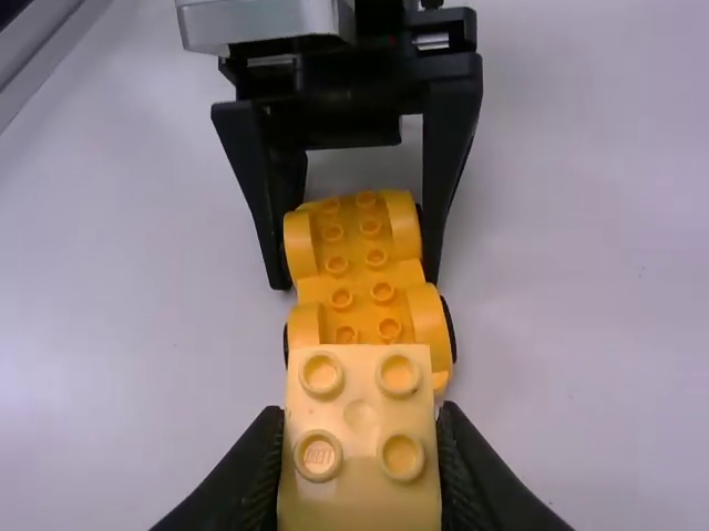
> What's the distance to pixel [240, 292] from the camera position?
~8.0in
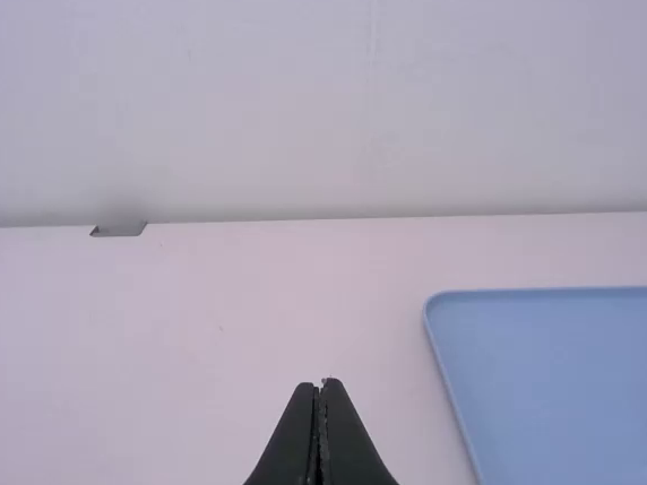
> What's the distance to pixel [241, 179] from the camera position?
~22.5in
